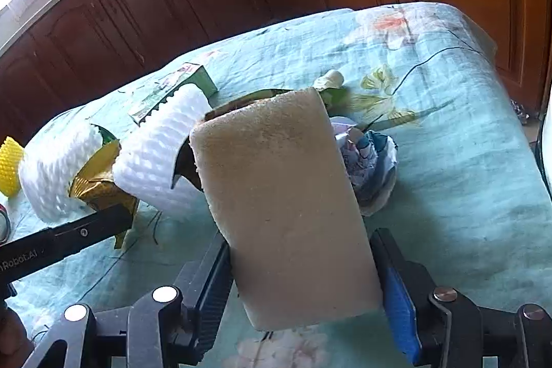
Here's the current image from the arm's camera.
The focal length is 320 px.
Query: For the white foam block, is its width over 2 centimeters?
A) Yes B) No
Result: A) Yes
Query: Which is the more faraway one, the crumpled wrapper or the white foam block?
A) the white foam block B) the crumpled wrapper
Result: B) the crumpled wrapper
